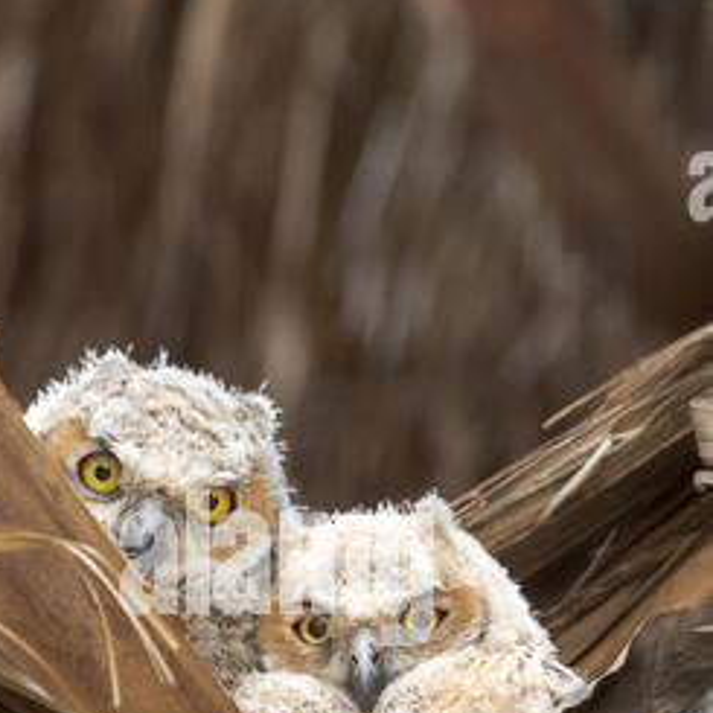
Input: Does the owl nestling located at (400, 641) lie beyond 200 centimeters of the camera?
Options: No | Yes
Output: No
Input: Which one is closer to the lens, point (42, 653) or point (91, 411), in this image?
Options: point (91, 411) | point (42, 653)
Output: point (42, 653)
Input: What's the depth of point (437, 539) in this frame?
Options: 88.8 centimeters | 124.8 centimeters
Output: 88.8 centimeters
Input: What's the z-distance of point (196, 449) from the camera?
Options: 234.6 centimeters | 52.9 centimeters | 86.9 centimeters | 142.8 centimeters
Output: 86.9 centimeters
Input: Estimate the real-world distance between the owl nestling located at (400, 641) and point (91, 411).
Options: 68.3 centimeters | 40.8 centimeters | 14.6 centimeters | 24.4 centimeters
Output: 14.6 centimeters
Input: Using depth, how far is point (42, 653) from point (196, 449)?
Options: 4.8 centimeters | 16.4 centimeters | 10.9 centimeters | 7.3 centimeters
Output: 16.4 centimeters
